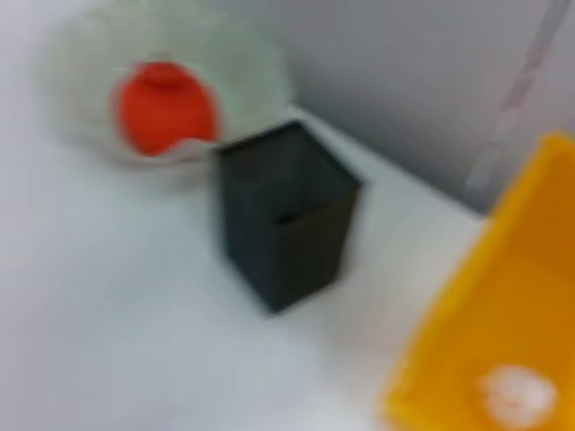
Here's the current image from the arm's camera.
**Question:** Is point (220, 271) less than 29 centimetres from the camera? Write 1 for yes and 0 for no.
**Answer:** 0

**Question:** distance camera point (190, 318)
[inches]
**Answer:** 15.4 inches

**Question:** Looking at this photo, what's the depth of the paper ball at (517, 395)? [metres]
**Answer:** 0.352 metres

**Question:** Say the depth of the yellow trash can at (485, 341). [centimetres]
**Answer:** 39.8 centimetres

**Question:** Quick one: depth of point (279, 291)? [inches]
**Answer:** 14.7 inches

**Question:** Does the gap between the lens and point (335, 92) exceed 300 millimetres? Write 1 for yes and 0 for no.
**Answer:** 1

